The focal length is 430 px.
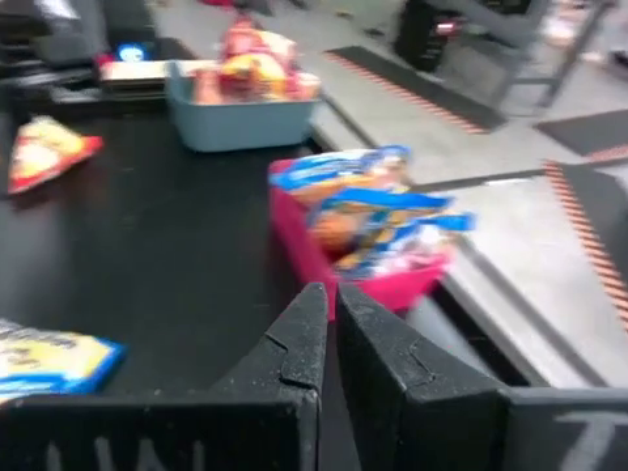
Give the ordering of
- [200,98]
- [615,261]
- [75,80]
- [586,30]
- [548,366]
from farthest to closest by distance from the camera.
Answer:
[586,30] > [615,261] > [548,366] > [200,98] > [75,80]

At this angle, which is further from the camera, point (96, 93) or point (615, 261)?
point (615, 261)

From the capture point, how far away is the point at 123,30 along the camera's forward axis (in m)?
1.790

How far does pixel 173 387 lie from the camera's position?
32.9 cm

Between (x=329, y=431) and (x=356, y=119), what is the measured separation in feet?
8.229

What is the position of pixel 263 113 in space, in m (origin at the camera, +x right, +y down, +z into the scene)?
(-0.066, -0.159, 0.552)

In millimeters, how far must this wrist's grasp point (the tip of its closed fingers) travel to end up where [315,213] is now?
286

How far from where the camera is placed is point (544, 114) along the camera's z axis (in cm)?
328.6

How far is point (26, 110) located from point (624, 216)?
2831 millimetres

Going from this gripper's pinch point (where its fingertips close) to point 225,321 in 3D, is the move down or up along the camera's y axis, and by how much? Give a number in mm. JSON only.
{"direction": "down", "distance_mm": 60}

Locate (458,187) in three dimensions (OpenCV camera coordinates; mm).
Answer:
(766, -254, 2291)

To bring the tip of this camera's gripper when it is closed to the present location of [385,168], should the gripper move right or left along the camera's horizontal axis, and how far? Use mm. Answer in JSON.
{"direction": "right", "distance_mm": 61}

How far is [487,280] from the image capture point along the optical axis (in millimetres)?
1794

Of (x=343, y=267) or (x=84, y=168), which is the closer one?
(x=343, y=267)

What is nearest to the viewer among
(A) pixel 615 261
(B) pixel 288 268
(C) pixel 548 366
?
(B) pixel 288 268

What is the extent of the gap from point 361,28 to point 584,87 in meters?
2.117

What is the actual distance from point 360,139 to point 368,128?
6.27 inches

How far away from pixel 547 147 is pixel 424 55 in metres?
1.213

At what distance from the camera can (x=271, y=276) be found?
0.433 meters

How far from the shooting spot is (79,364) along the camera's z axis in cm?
30.4

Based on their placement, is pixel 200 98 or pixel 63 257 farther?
pixel 200 98

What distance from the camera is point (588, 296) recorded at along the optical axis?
1837mm

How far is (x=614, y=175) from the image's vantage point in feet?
8.955

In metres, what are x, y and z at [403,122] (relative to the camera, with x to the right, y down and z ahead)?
(0.573, -0.727, 2.754)

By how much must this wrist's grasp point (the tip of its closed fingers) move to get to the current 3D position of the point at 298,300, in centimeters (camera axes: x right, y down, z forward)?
(-1.0, -0.3, -1.6)

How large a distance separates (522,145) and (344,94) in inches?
47.88

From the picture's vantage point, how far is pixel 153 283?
0.398m
